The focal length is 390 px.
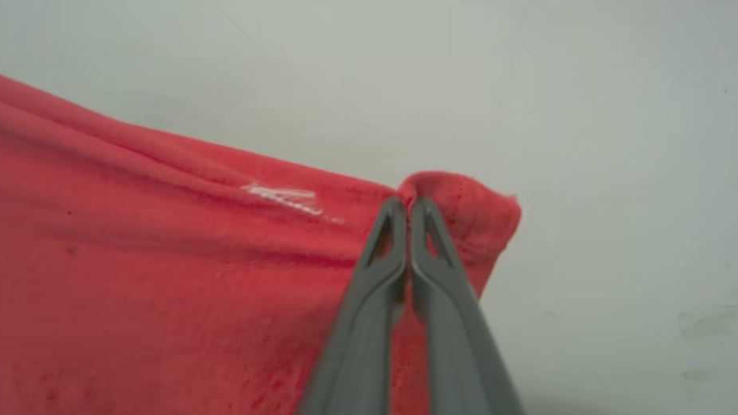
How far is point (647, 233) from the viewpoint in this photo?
0.408 meters

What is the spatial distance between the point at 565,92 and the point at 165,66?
1.553 ft

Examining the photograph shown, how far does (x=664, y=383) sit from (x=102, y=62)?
33.65 inches

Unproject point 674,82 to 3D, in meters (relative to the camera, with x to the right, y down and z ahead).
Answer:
(0.293, -0.119, 0.338)

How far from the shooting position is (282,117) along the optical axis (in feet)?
1.590

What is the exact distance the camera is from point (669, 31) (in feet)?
1.057

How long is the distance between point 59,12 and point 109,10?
0.083 meters

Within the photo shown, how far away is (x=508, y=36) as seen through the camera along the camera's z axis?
36.9 cm

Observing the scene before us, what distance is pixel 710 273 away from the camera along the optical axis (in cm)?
40.4

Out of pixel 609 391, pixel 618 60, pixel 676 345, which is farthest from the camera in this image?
pixel 609 391

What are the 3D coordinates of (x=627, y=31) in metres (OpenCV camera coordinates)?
(0.242, -0.165, 0.333)

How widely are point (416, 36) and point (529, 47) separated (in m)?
0.115

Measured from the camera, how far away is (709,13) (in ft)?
1.006

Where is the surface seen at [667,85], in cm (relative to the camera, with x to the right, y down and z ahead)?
(28.7, -11.7, 34.1)

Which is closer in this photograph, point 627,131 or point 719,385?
point 627,131

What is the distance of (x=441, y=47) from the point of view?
1.289ft

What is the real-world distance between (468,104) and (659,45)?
0.614 feet

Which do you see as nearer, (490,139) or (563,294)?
(490,139)

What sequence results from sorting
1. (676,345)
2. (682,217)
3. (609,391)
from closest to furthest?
1. (682,217)
2. (676,345)
3. (609,391)

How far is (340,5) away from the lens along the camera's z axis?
407 millimetres

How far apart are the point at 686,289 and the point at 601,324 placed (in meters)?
0.106

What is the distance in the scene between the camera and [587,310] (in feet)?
1.552
